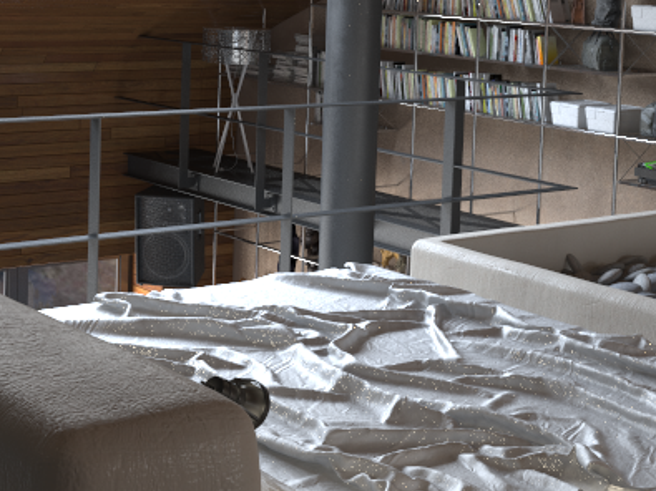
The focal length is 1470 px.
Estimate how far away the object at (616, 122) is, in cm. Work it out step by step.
Opposite edges: (585, 118), (640, 120)
Real size ~ 30.3 cm
Size in the image = sqrt((640 - 585)**2 + (120 - 118)**2) = 55 px
Depth = focal length * real size / size in the image = 1470 * 30.3 / 55 = 809.8 cm
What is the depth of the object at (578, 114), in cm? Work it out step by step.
Opposite edges: (549, 105), (611, 105)
Real size ~ 35.5 cm
Size in the image = 611 - 549 = 62 px
Depth = focal length * real size / size in the image = 1470 * 35.5 / 62 = 841.7 cm
